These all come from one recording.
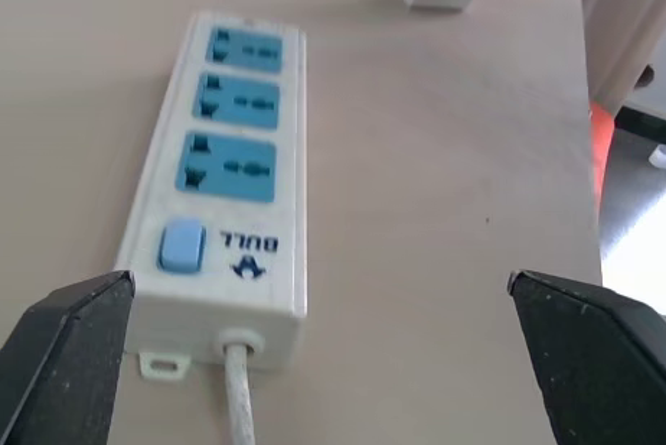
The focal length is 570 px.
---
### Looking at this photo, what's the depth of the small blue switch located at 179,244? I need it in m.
0.164 m

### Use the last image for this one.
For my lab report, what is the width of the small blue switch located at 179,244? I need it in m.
0.012 m

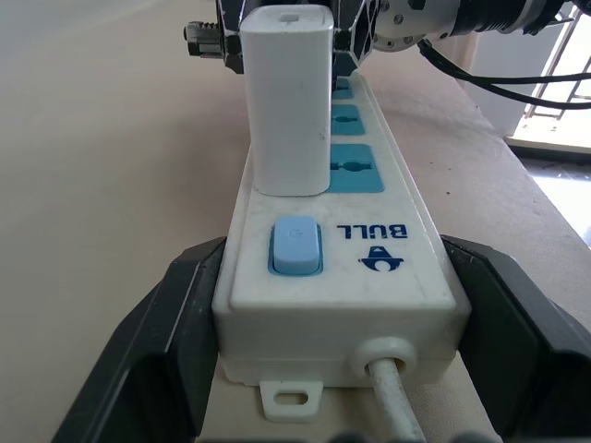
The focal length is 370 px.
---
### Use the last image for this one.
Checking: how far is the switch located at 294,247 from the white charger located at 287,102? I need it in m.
0.037 m

